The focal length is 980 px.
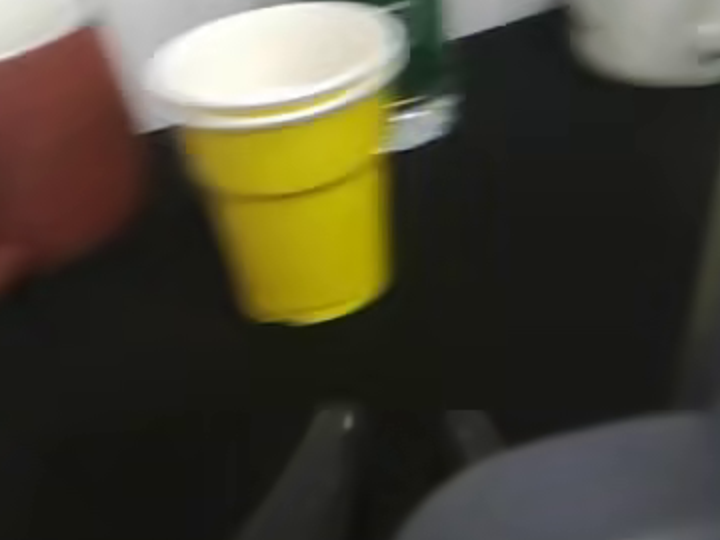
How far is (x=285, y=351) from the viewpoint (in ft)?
0.96

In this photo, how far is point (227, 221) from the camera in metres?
0.29

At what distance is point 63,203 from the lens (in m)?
0.33

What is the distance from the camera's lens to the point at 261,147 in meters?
0.26

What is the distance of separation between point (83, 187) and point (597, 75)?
0.22m

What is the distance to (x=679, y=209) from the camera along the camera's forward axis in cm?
32.8

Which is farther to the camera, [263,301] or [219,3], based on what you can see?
[219,3]

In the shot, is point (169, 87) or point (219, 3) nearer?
point (169, 87)

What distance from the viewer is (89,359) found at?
0.994 feet

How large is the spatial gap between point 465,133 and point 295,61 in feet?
0.37

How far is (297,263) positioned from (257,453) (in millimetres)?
59

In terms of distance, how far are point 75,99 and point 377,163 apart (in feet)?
0.36

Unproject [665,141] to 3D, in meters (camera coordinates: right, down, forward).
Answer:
(0.115, -0.049, 0.366)

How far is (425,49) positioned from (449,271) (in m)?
0.10

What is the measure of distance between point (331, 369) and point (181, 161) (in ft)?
0.51

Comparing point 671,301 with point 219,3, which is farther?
point 219,3

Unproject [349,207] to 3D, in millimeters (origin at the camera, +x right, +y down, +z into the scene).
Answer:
(-3, -18, 286)

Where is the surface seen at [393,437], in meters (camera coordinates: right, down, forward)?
(0.009, 0.043, 0.258)

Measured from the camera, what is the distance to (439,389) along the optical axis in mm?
271

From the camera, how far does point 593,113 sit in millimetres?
393

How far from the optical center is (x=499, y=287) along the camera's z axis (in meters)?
0.31
